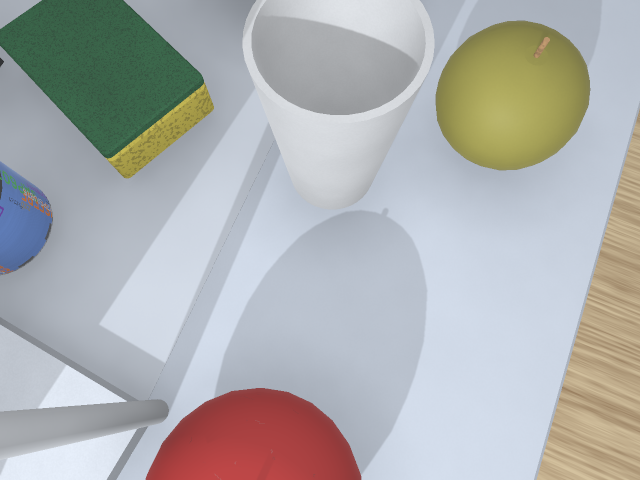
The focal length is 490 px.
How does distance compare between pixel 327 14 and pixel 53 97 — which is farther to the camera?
pixel 53 97

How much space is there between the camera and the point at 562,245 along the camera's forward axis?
0.255 m

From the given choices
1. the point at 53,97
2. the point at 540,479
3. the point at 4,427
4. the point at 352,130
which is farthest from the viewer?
the point at 540,479

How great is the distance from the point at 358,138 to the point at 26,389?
18.6cm

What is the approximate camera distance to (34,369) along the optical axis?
22.3 centimetres

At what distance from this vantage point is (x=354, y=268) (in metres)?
0.251

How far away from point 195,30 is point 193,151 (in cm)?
8.0

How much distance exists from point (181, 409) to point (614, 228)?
35.19 inches

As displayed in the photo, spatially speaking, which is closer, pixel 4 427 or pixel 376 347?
pixel 4 427

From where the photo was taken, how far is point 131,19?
0.258m

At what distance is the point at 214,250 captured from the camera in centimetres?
25.4

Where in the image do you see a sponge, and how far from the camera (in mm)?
(109,76), 248 mm

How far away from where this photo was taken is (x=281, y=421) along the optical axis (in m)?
0.171

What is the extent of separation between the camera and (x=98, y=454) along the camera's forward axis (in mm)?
213

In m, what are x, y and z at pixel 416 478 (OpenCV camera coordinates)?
(0.044, 0.109, 0.223)

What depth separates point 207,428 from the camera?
0.554 feet

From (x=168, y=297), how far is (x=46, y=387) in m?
0.066

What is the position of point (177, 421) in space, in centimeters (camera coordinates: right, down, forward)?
(-6.7, 8.6, 23.0)
